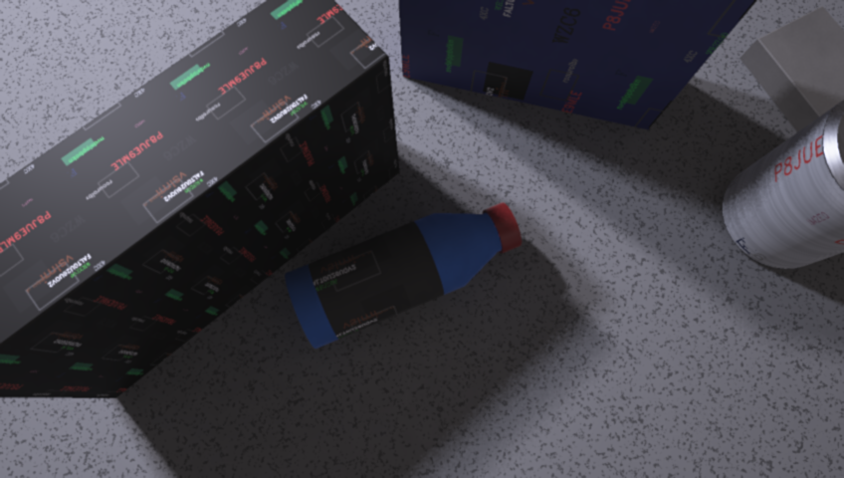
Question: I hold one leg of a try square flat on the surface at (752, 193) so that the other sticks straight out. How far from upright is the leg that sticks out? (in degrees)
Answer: About 90 degrees

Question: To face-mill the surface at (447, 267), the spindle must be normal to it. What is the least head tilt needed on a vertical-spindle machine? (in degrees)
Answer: About 34 degrees

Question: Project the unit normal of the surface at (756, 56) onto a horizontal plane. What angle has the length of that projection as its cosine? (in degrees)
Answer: About 0 degrees

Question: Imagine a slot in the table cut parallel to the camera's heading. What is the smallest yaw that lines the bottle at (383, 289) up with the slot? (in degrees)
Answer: About 66 degrees

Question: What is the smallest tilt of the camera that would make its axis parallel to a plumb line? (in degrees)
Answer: About 16 degrees

